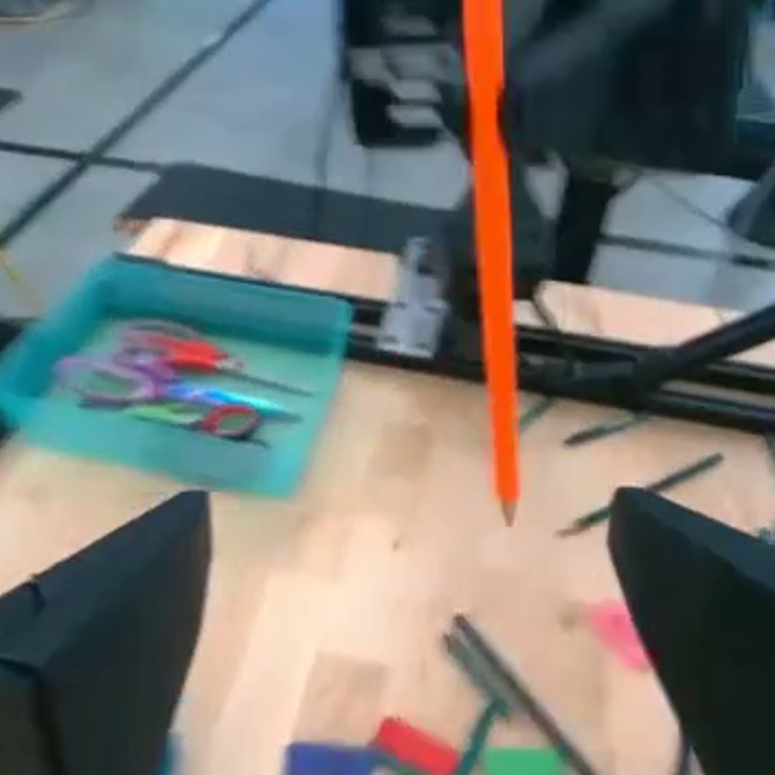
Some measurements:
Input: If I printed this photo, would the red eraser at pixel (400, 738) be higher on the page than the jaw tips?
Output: No.
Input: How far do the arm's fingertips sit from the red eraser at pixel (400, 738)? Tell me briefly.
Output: The red eraser at pixel (400, 738) is 36.8 centimeters away.
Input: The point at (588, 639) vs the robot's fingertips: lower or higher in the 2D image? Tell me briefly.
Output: The point at (588, 639) is lower in the 2D image.
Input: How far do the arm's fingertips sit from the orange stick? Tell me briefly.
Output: The orange stick is 11.8 centimeters away.
